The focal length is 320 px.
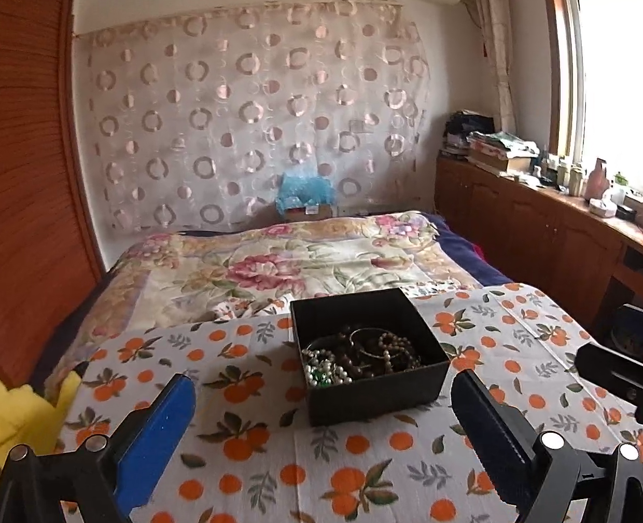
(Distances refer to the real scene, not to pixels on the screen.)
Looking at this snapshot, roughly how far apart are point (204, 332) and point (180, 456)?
17.8cm

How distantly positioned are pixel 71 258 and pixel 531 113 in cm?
254.5

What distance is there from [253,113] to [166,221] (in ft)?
3.001

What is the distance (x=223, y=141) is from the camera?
184.9 cm

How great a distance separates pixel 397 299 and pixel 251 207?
6.096 feet

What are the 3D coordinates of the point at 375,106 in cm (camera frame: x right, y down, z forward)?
(35.3, -102.8, 191.5)

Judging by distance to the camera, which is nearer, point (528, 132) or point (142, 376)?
point (142, 376)

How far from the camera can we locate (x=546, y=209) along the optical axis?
125.2 cm

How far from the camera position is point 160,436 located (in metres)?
0.078

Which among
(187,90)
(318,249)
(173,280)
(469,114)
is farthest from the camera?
(469,114)

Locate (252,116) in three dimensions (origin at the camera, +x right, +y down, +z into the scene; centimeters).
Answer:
(-42.8, -91.4, 182.6)

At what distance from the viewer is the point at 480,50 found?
1813 mm

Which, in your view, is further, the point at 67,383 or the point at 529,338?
the point at 67,383

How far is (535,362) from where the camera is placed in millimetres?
307

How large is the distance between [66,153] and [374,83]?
1.786 metres

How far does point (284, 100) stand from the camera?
1827mm

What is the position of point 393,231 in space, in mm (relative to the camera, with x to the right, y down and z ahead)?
(325, -136, 1409)

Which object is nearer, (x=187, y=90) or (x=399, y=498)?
(x=399, y=498)

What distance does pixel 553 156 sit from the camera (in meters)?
1.443

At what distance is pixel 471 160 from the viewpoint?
1.832 metres

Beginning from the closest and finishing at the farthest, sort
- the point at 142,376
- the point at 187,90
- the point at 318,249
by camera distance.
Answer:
the point at 142,376
the point at 318,249
the point at 187,90

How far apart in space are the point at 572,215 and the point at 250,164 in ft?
6.040

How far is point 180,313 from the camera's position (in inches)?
35.09
